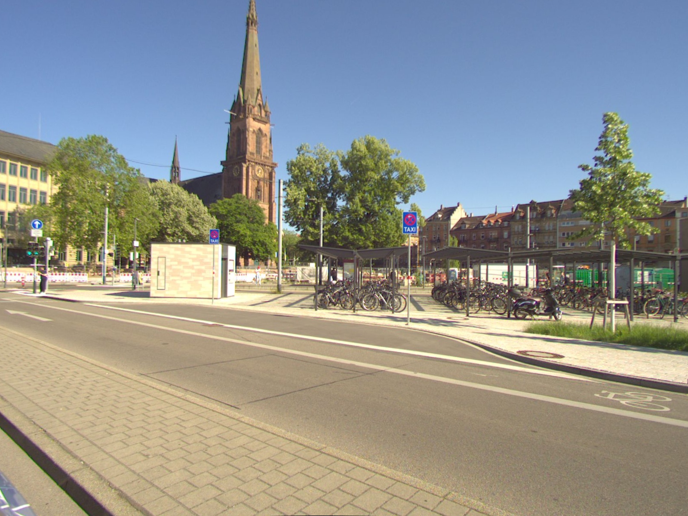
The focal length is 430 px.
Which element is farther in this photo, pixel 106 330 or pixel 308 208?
pixel 308 208

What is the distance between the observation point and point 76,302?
19.7 metres

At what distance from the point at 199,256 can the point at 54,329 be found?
1170cm

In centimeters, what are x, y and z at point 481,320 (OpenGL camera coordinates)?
(490, -216, -1553)

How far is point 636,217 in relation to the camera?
1080cm

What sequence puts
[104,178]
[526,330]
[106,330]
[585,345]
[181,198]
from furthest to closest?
[181,198]
[104,178]
[526,330]
[106,330]
[585,345]

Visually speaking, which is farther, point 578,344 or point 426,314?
point 426,314

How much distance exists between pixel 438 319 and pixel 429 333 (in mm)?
4485

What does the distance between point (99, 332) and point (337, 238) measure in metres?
49.8

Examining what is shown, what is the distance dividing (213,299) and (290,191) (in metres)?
41.7

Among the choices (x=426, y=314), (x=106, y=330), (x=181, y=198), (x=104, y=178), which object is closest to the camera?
(x=106, y=330)

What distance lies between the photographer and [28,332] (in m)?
9.69

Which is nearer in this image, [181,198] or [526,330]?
[526,330]

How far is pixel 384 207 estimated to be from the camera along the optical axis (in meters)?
58.6

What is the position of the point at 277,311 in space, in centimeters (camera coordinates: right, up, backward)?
(-249, -197, -1606)

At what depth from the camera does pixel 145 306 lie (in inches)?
712

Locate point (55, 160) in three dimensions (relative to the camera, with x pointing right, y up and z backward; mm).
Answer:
(-42156, 13860, -60822)

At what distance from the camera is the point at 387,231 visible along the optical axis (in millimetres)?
57850

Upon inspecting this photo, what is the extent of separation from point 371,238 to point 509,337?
46960 mm

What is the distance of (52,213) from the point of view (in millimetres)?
59236

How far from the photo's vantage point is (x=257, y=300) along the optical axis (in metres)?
23.2

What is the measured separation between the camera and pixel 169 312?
15.7 meters

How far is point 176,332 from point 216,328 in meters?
1.23
